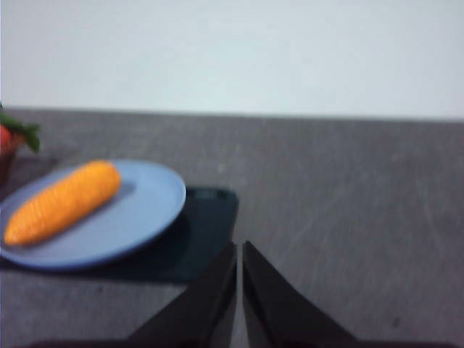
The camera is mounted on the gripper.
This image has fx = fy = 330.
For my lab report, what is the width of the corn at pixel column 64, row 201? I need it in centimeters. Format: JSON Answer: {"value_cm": 5}
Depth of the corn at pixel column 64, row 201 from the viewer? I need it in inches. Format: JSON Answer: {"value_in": 13}
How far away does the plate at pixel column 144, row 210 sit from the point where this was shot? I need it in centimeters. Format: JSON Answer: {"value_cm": 39}
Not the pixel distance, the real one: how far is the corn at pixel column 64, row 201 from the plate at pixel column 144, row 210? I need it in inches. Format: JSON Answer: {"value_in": 3}
